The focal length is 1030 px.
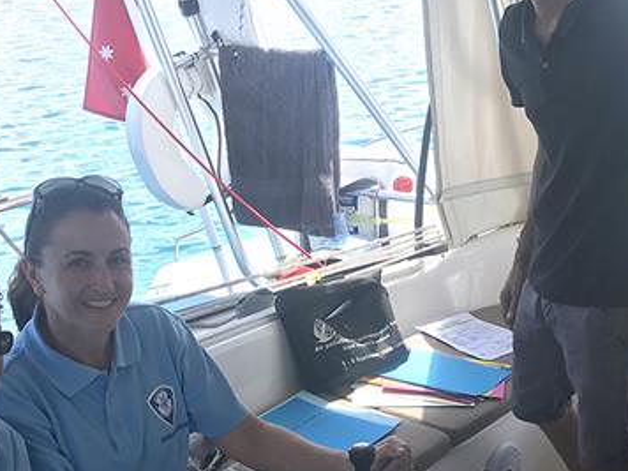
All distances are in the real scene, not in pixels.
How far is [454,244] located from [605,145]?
1553mm

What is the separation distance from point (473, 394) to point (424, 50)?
128 cm

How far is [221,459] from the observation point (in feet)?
8.45

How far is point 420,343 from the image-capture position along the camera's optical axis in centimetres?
328

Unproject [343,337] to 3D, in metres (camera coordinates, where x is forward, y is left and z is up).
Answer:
(3.01, -0.09, -0.30)

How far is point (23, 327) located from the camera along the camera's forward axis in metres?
1.93

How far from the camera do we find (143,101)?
372 centimetres

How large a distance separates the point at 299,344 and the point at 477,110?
1195 mm

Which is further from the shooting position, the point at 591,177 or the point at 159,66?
the point at 159,66

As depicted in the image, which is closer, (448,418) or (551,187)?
(551,187)

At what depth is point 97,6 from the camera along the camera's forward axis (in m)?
3.85

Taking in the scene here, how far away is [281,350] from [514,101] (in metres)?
1.00

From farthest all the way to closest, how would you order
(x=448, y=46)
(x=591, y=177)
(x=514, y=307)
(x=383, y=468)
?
(x=448, y=46), (x=514, y=307), (x=591, y=177), (x=383, y=468)

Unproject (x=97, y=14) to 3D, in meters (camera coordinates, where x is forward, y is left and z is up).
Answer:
(3.86, 0.79, 0.80)

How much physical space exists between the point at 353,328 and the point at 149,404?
4.08 ft

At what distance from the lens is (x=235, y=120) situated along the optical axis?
379cm

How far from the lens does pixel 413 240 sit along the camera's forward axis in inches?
144

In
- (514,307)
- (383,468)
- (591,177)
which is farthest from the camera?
(514,307)

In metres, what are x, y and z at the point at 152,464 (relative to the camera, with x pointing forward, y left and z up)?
(1.91, 0.30, -0.43)

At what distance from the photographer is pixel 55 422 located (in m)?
1.76

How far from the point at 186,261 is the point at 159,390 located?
10.5 feet

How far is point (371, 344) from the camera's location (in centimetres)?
304
